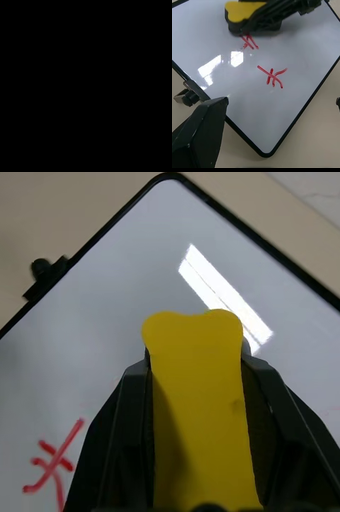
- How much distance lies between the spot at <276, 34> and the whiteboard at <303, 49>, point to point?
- 4.9 centimeters
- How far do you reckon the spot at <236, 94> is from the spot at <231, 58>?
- 4.2 centimeters
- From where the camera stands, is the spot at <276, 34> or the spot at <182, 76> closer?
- the spot at <182, 76>
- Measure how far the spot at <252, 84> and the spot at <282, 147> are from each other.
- 8.6 centimeters
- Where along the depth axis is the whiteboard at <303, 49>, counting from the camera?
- 24.9 centimeters
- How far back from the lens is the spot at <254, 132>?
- 18.9 centimeters
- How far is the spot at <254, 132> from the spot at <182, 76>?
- 9.6 centimeters
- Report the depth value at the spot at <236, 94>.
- 19.0 centimeters
